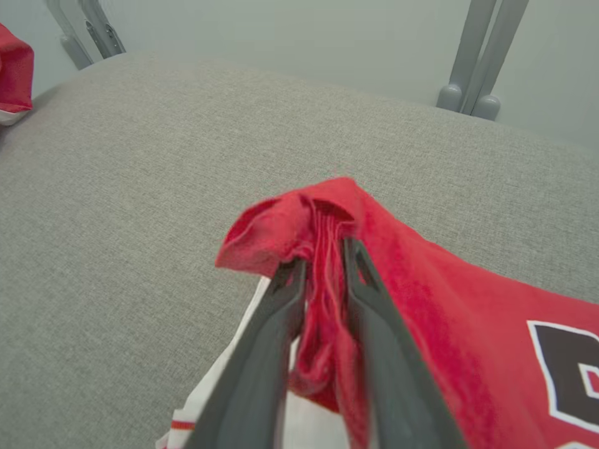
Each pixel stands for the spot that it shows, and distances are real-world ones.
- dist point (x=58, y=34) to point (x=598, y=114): 1289 mm
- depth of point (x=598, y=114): 457 mm
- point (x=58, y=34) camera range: 874 mm
